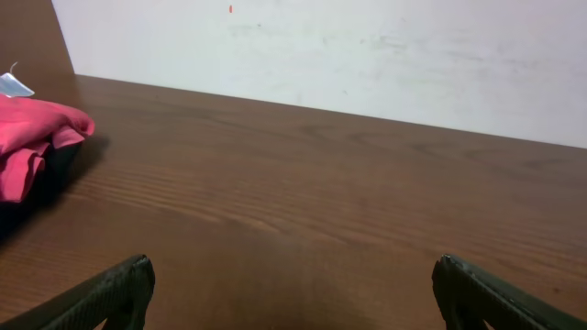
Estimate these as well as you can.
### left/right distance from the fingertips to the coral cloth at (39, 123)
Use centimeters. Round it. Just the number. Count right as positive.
-27

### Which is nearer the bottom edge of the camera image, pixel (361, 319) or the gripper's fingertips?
pixel (361, 319)

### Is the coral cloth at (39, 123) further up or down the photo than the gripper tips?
up

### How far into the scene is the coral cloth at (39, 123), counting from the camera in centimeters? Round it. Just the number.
31

